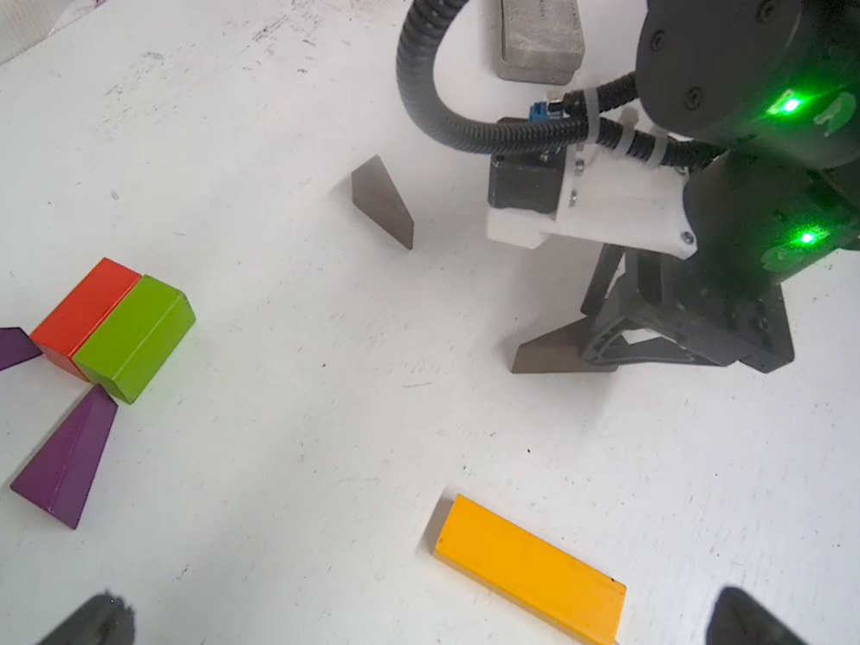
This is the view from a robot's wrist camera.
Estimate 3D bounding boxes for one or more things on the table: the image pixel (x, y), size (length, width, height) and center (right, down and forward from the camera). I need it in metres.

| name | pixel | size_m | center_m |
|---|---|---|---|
| purple triangular block | [58, 478] | [0.061, 0.025, 0.029] | [-0.185, 0.063, 0.303] |
| green block | [123, 355] | [0.061, 0.032, 0.031] | [-0.167, 0.011, 0.336] |

